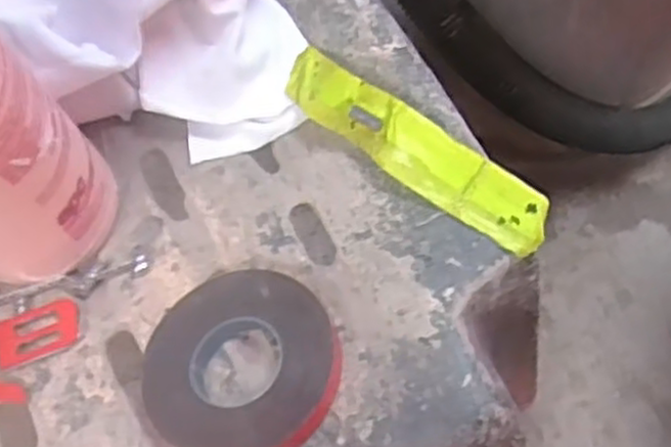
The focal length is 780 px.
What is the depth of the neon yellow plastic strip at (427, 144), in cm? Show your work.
Opposite edges: (292, 69), (544, 237)
Physical span ≈ 13.6 cm
Span in pixels = sqrt((544 - 292)^2 + (237 - 69)^2) = 303 px
Distance from the camera = focal length * physical span / span in pixels = 780 * 13.6 / 303 = 35.0 cm
